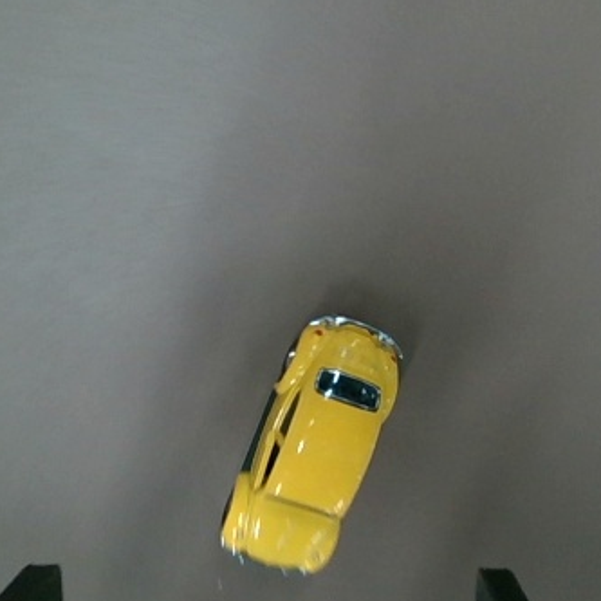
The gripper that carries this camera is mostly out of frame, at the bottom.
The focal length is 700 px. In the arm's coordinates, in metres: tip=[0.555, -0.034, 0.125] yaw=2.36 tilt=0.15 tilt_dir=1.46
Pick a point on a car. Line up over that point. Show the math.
Car: pixel (314, 446)
Spot straight below the gripper: (261, 421)
Offset right in the picture ≈ 0.018 m
Offset up in the picture ≈ -0.006 m
Picture right, in the arm's axes = (cos(yaw), sin(yaw)) = (cos(2.36), sin(2.36)) = (-0.710, 0.704)
Picture up, in the arm's axes = (-sin(yaw), cos(yaw)) = (-0.704, -0.710)
Move = offset right · picture right + offset up · picture up = 0.018 · (-0.710, 0.704) + (-0.006) · (-0.704, -0.710) = (-0.009, 0.017) m
Goal = tip + move = (0.555, -0.034) + (-0.009, 0.017) = (0.546, -0.017) m
Distance to move = √((-0.009)² + 0.017²) = 0.019 m
Lined up to begin with (within 0.02 m)? 0.019 < 0.02, so yes
